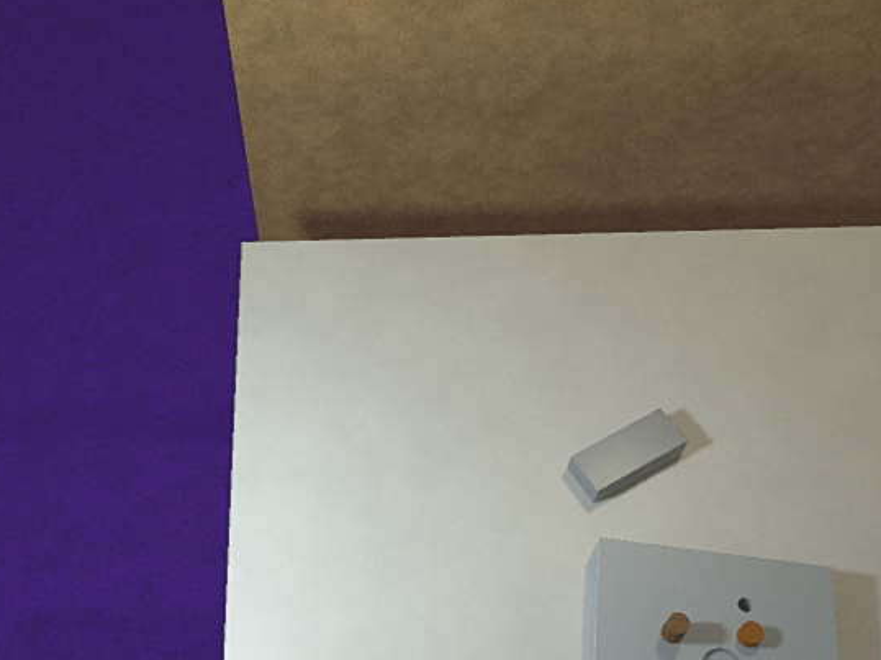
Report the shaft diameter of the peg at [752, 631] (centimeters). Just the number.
2
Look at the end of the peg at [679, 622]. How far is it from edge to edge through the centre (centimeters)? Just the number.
2
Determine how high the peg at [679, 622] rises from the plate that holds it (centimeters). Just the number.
3
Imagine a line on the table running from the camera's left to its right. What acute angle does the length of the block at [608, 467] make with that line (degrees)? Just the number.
32
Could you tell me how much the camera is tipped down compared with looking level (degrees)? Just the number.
56
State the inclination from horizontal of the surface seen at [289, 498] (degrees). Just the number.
0
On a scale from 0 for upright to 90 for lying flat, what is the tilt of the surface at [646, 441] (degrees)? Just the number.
90
